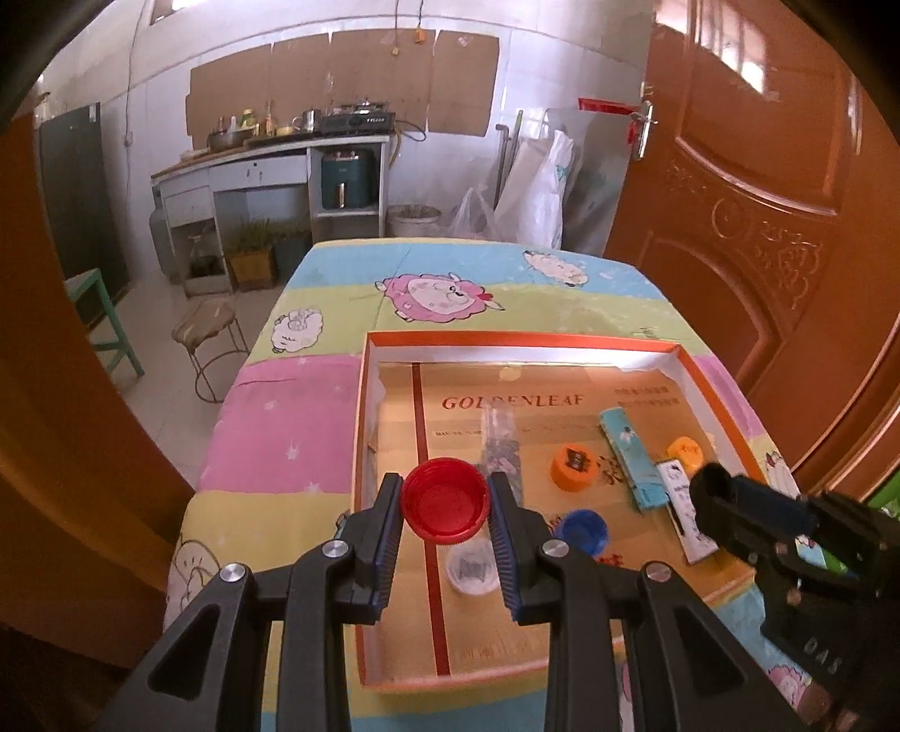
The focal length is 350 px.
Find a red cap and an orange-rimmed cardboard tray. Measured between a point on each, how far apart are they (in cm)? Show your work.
Red cap: pixel (445, 499), depth ≈ 11.9 cm
Orange-rimmed cardboard tray: pixel (426, 387), depth ≈ 25.6 cm
Difference across the image ≈ 4.4 cm
Depth difference = 25.6 - 11.9 = 13.7 cm
Distance = √(difference across the image² + depth difference²) = √(4.4² + 13.7²) = 14.4 cm
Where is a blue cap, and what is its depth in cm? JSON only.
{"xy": [583, 530], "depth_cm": 17.4}
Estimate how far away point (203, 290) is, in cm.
149.1
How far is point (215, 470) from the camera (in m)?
0.19
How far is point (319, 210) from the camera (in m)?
1.37
